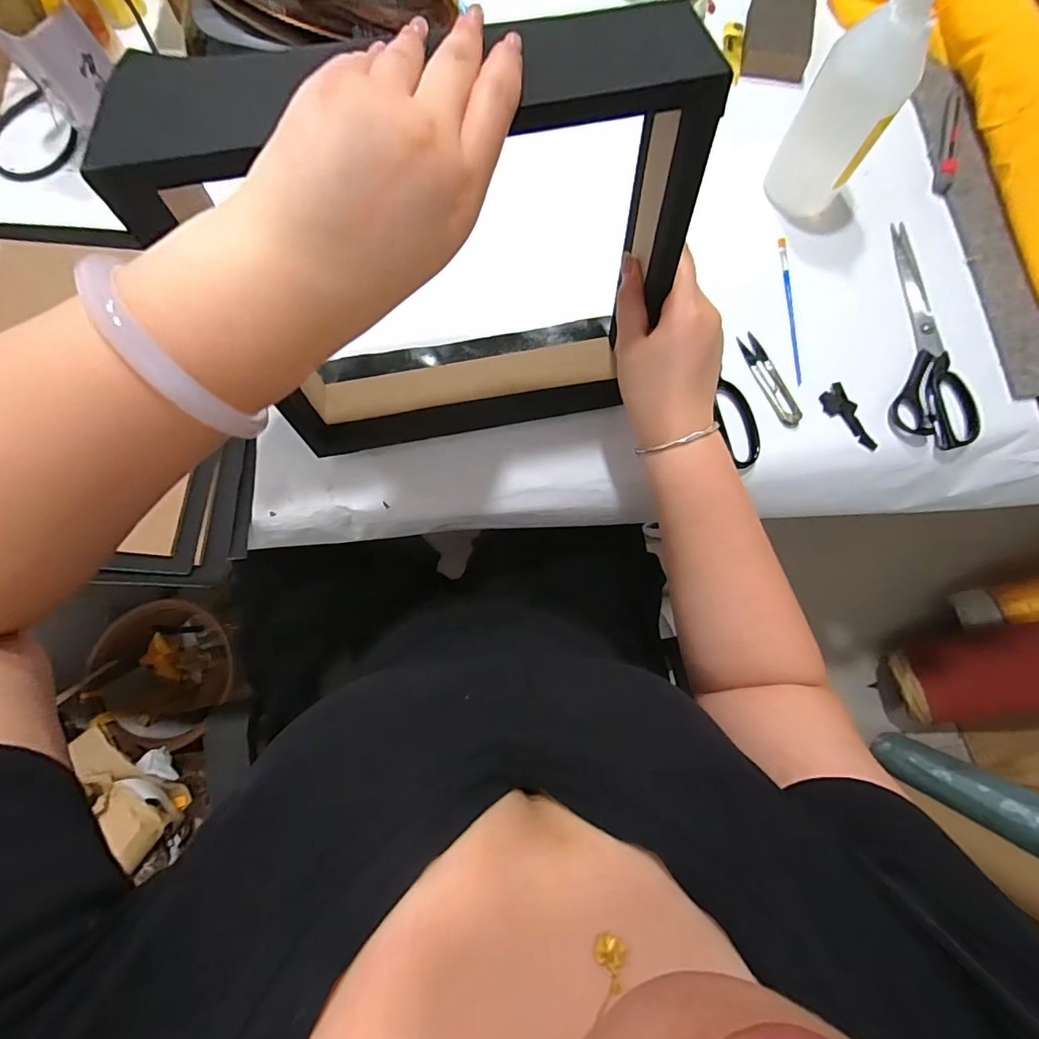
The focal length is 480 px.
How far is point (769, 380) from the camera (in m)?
0.465
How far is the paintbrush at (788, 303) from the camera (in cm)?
48.6
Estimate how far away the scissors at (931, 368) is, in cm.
47.5
